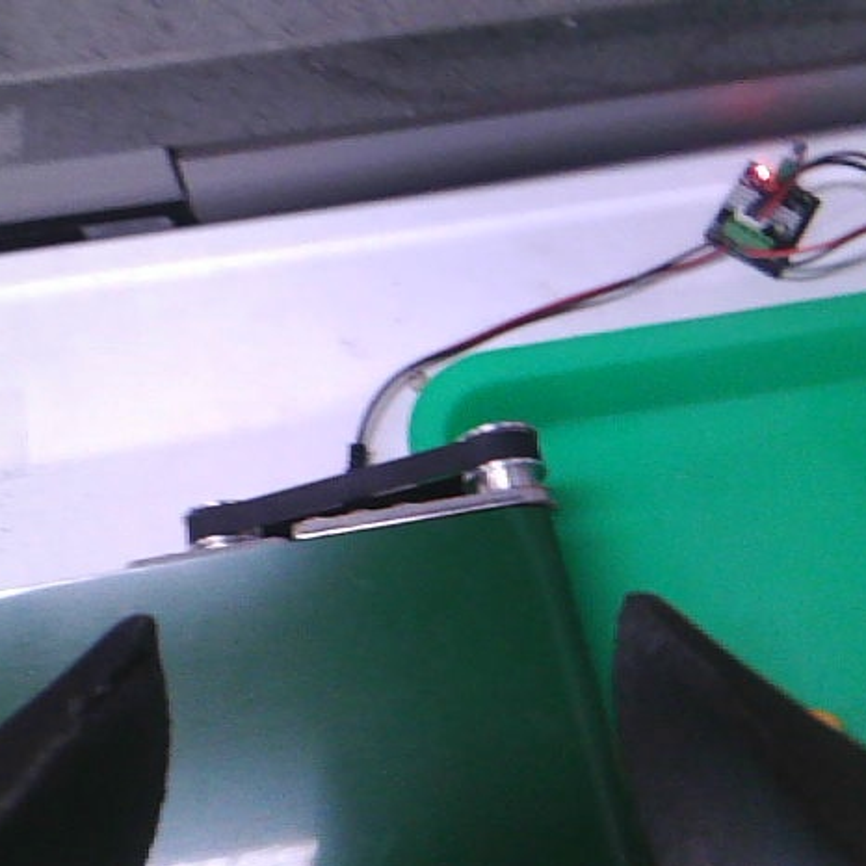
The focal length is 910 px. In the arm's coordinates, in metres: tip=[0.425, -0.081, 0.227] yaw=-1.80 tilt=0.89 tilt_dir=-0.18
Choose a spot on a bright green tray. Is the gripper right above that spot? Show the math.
Bright green tray: at (759, 467)
Where the gripper would land: (430, 819)
Gap right in the picture ≈ 0.130 m
Gap up in the picture ≈ 0.129 m
Picture right, in the arm's axes = (cos(yaw), sin(yaw)) = (cos(-1.80), sin(-1.80)) = (-0.227, -0.974)
Picture up, in the arm's axes = (-sin(yaw), cos(yaw)) = (0.974, -0.227)
Move = gap right × picture right + gap up × picture up = 0.130 × (-0.227, -0.974) + 0.129 × (0.974, -0.227) = (0.096, -0.156) m
New position = tip + move = (0.425, -0.081) + (0.096, -0.156) = (0.521, -0.237) m
Distance to move = √(0.096² + (-0.156)²) = 0.183 m
Lined up (within 0.02 m)? 0.183 ≥ 0.02, so no
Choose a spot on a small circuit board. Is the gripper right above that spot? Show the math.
Small circuit board: at (762, 212)
Where the gripper would land: (430, 819)
Gap right in the picture ≈ 0.154 m
Gap up in the picture ≈ 0.244 m
Picture right, in the arm's axes = (cos(yaw), sin(yaw)) = (cos(-1.80), sin(-1.80)) = (-0.227, -0.974)
Picture up, in the arm's axes = (-sin(yaw), cos(yaw)) = (0.974, -0.227)
Move = gap right × picture right + gap up × picture up = 0.154 × (-0.227, -0.974) + 0.244 × (0.974, -0.227) = (0.203, -0.205) m
New position = tip + move = (0.425, -0.081) + (0.203, -0.205) = (0.628, -0.286) m
Distance to move = √(0.203² + (-0.205)²) = 0.289 m
Lined up (within 0.02 m)? 0.289 ≥ 0.02, so no
